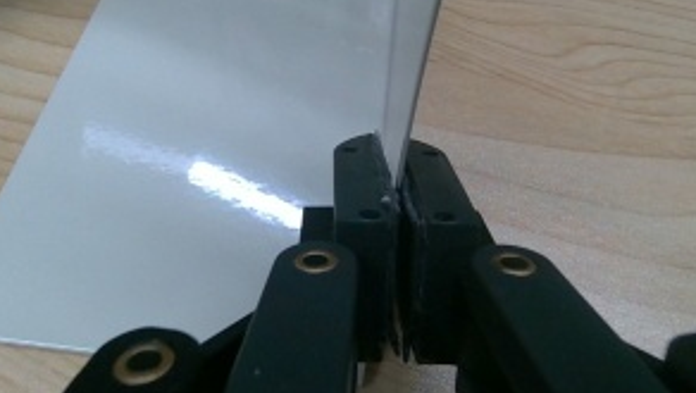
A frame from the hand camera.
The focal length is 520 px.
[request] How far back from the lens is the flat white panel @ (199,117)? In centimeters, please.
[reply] 13.0 centimeters
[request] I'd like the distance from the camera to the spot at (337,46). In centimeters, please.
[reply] 14.3 centimeters
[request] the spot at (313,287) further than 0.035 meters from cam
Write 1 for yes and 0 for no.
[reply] 1
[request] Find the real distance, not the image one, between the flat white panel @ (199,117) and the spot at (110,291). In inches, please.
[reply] 1.8 inches
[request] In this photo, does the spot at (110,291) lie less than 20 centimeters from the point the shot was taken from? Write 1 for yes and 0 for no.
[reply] 1
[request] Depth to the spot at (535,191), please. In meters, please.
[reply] 0.124 meters
